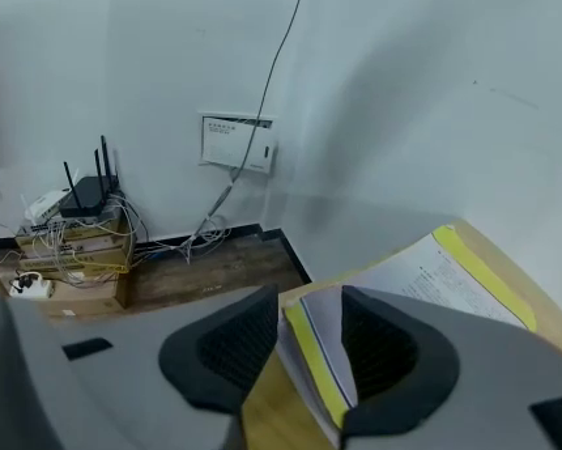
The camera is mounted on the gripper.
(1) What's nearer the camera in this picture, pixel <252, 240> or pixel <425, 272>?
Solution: pixel <425, 272>
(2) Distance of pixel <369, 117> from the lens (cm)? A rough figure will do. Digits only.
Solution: 46
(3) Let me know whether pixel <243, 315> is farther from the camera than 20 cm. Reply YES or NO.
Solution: NO
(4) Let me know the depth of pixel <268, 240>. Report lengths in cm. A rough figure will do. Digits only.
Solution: 115
